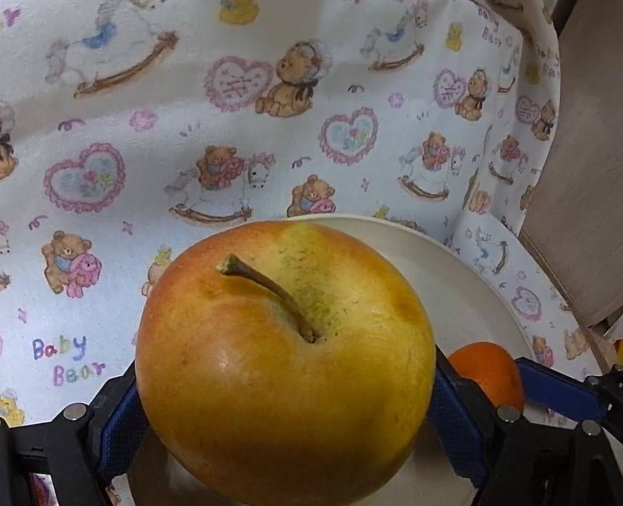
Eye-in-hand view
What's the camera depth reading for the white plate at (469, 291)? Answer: 0.170 meters
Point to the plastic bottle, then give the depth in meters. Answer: Not visible
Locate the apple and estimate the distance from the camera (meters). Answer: (285, 367), 0.065 meters
